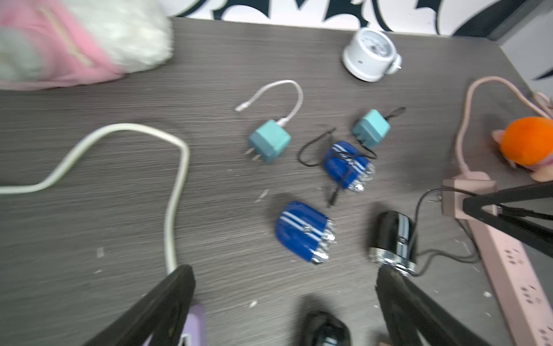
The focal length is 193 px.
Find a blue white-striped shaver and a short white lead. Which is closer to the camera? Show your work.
Blue white-striped shaver: pixel (304, 231), depth ≈ 22.4 cm
Short white lead: pixel (299, 102), depth ≈ 33.9 cm
Compare the depths: 22.4 < 33.9
Answer: blue white-striped shaver
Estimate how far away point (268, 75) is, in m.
0.351
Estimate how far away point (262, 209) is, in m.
0.260
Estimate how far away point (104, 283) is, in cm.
20.2
